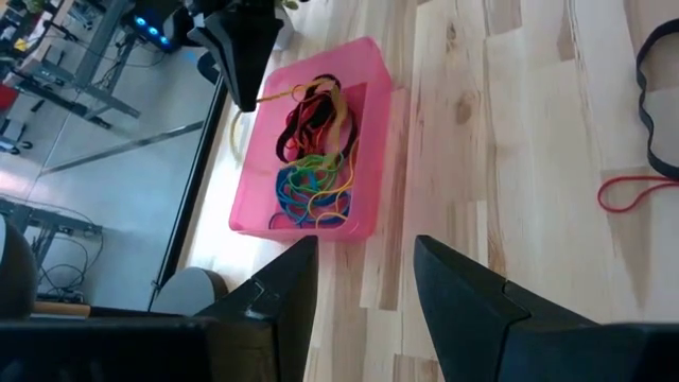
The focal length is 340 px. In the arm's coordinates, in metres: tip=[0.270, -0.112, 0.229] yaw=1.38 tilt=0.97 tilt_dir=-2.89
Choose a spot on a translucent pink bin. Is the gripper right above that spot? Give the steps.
Translucent pink bin: at (352, 62)
Going straight down, the gripper lands at: (508, 331)
Offset right in the picture ≈ -0.116 m
Offset up in the picture ≈ 0.350 m
Picture right, in the arm's axes = (cos(yaw), sin(yaw)) = (cos(1.38), sin(1.38)) = (0.190, 0.982)
Picture up, in the arm's axes = (-sin(yaw), cos(yaw)) = (-0.982, 0.190)
Move = offset right × picture right + offset up × picture up = -0.116 × (0.190, 0.982) + 0.350 × (-0.982, 0.190) = (-0.366, -0.047) m
Goal = tip + move = (0.270, -0.112) + (-0.366, -0.047) = (-0.096, -0.159) m
Length of the move = √((-0.366)² + (-0.047)²) = 0.369 m
Lined up (within 0.02 m)? 0.369 ≥ 0.02, so no
